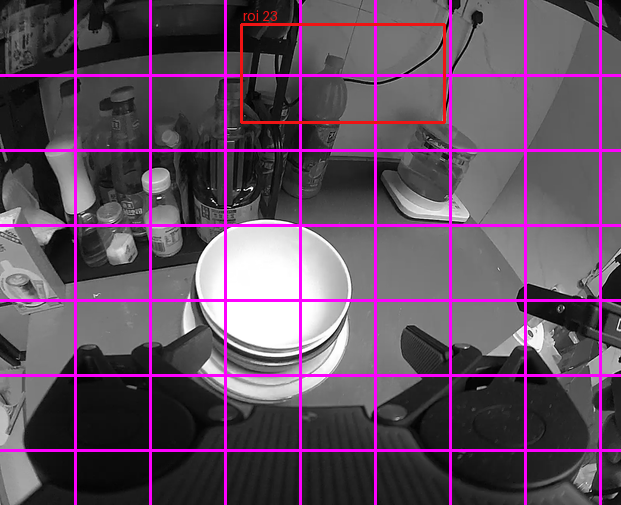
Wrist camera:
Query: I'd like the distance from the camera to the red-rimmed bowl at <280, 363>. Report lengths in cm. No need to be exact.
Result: 27 cm
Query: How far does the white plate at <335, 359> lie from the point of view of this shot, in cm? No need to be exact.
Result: 35 cm
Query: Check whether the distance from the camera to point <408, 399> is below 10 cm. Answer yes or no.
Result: Yes
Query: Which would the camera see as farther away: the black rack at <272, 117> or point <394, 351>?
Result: Point <394, 351>
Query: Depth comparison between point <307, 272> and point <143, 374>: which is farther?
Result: Point <307, 272>
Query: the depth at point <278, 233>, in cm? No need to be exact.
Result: 35 cm
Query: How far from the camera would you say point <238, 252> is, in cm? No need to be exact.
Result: 34 cm
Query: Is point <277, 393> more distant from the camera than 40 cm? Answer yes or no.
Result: No
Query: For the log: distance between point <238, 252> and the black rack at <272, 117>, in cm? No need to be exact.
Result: 18 cm
